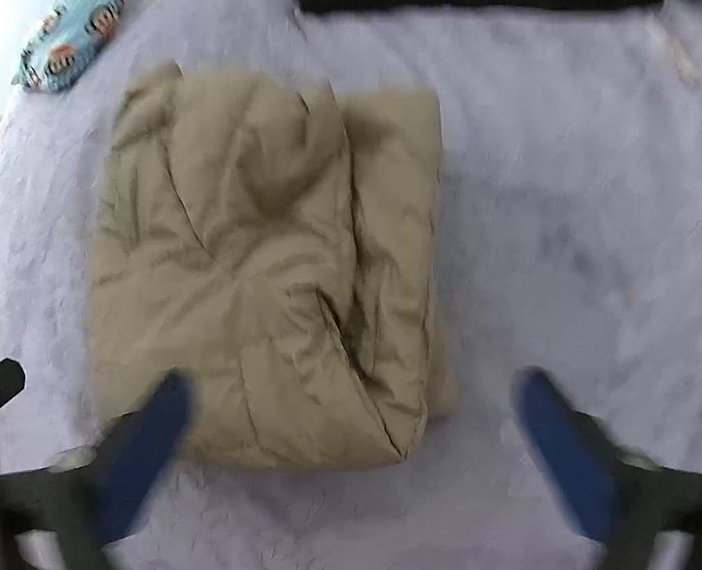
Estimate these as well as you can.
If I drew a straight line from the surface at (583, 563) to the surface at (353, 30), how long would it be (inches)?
about 21.1 in

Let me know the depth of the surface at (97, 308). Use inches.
about 10.5 in

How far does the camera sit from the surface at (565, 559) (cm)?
about 19.8 cm

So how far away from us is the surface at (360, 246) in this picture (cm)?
about 21.8 cm

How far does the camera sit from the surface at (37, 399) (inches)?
about 16.2 in

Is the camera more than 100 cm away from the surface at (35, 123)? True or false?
false

